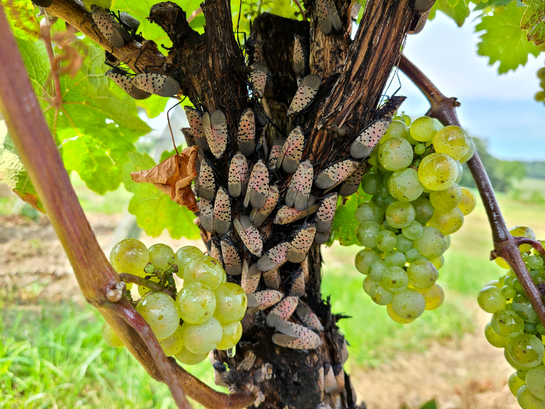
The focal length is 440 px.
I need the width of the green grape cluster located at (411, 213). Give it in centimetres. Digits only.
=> 5.5
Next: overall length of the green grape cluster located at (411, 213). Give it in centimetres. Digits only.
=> 10.9
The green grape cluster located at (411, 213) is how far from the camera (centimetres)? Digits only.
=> 23.3
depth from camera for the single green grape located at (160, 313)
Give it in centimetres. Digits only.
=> 16.3
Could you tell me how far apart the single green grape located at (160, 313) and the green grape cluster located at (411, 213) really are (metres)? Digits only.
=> 0.138
